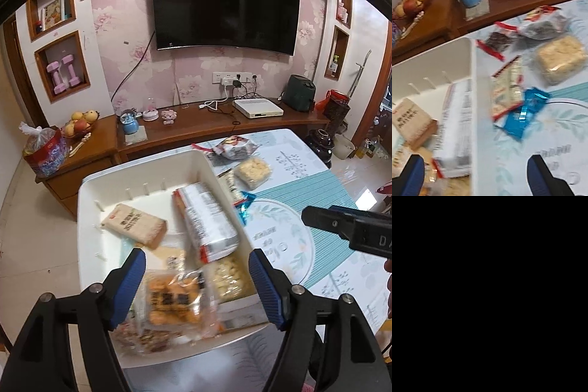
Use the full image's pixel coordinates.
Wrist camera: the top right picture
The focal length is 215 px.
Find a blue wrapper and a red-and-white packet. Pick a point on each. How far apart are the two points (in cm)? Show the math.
Blue wrapper: pixel (526, 112), depth ≈ 28.7 cm
Red-and-white packet: pixel (506, 85), depth ≈ 31.0 cm
Offset in the image plane ≈ 4.5 cm
Depth offset = 31.0 − 28.7 = 2.3 cm
Straight-line distance = √(offset in the image plane² + depth offset²) = √(4.5² + 2.3²) = 5.1 cm
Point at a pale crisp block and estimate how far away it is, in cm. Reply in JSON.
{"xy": [561, 57], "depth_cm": 29.3}
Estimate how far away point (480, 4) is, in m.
1.049
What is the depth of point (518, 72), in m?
0.304
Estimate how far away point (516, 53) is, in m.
0.372
